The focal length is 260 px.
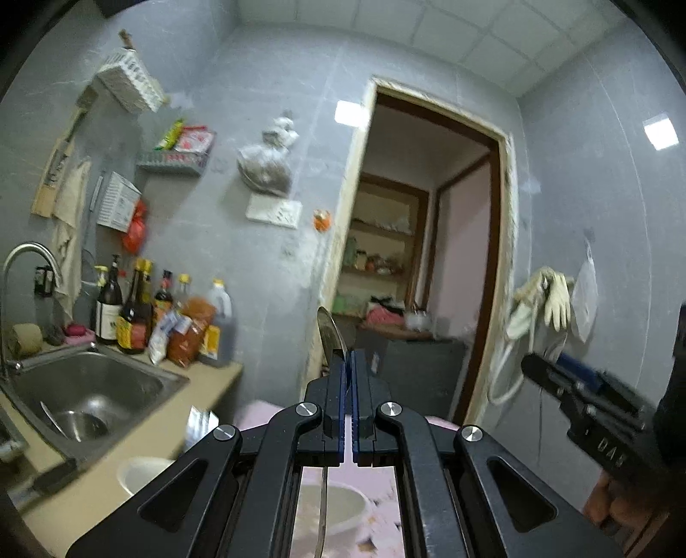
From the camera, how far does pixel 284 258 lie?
0.816 metres

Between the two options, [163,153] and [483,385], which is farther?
[483,385]

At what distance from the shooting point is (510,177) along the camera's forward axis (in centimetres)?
96.8

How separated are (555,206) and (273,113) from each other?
119.8cm

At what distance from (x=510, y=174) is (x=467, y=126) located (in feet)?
1.040

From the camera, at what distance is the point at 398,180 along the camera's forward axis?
7.140ft

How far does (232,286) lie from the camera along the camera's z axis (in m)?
0.786

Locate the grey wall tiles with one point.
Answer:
(591, 180)

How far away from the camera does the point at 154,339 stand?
0.576 metres

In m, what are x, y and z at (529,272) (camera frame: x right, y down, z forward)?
(0.821, -0.074, 0.956)

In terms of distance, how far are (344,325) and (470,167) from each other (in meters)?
1.593

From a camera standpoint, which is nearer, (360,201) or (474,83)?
(474,83)

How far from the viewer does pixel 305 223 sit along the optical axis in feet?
2.713

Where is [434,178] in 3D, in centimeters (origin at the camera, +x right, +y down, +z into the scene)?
(82.6, -101.4, 215.5)

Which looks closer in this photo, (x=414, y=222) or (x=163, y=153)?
(x=163, y=153)

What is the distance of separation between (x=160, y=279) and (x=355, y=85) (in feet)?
3.506

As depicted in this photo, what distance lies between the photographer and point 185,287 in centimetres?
74.6

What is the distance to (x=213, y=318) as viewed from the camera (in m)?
0.688
